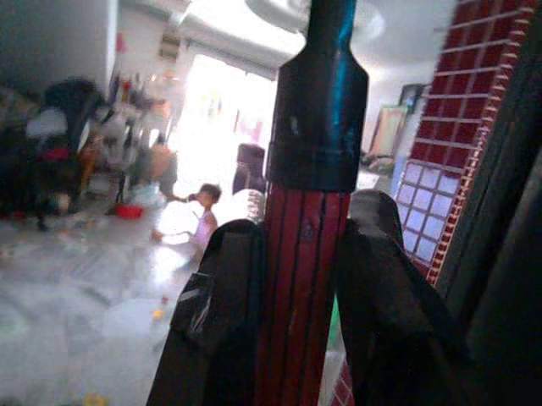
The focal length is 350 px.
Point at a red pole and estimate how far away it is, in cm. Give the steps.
Position in the image: (313, 161)
Opposite edges: (267, 198), (347, 208)
Span in the image = √((347 − 267)² + (208 − 198)²) = 81 px
Physical span ≈ 1.9 cm
Distance from the camera = focal length × physical span ÷ span in the image = 350 × 1.9 ÷ 81 = 8.2 cm
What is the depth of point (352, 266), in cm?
7.8
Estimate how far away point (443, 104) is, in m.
0.766
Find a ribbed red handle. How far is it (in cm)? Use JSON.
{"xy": [306, 222], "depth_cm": 8.0}
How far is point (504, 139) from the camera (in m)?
0.659
